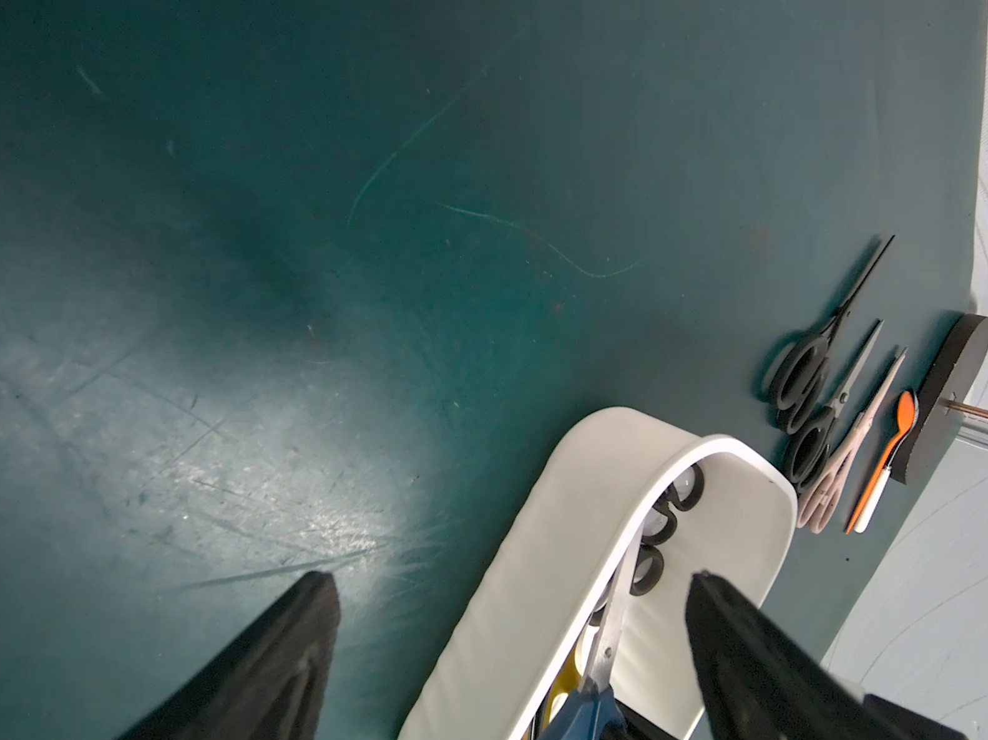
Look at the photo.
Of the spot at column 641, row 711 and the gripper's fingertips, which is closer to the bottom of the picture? the spot at column 641, row 711
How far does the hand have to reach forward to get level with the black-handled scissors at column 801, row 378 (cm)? 21.7 cm
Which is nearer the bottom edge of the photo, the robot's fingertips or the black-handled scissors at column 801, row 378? the robot's fingertips
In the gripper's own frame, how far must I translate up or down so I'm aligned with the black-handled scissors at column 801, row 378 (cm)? down: 6.5 cm
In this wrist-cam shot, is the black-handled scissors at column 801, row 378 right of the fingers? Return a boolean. true
